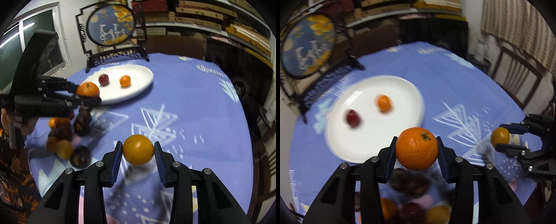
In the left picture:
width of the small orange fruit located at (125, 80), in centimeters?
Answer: Probably around 3.5 centimetres.
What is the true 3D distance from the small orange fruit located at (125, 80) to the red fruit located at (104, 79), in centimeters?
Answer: About 8.2 centimetres.
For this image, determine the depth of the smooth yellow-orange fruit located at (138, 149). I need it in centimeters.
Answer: 10.3 centimetres or so.
